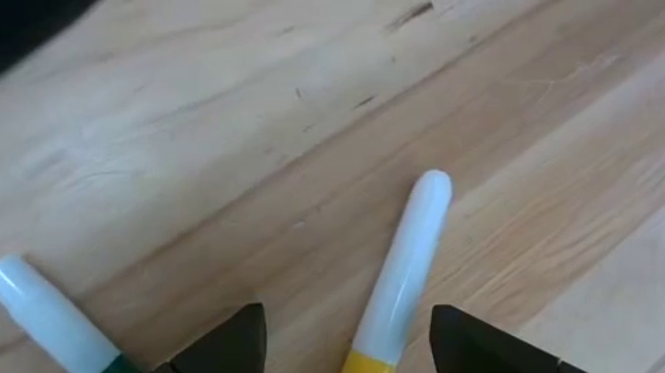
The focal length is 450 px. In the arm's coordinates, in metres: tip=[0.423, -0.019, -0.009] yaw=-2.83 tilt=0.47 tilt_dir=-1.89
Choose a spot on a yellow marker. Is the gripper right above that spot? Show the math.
Yellow marker: pixel (380, 340)
Going straight down, the gripper lands at: (352, 328)
Gap right in the picture ≈ 0.005 m
Gap up in the picture ≈ -0.003 m
Picture right, in the arm's axes = (cos(yaw), sin(yaw)) = (cos(-2.83), sin(-2.83)) = (-0.952, -0.307)
Picture up, in the arm's axes = (-sin(yaw), cos(yaw)) = (0.307, -0.952)
Move = gap right × picture right + gap up × picture up = 0.005 × (-0.952, -0.307) + (-0.003) × (0.307, -0.952) = (-0.006, 0.001) m
Target = tip + move = (0.423, -0.019) + (-0.006, 0.001) = (0.417, -0.018) m
Length of the move = √((-0.006)² + 0.001²) = 0.006 m
Lined up (within 0.02 m)? 0.006 < 0.02, so yes
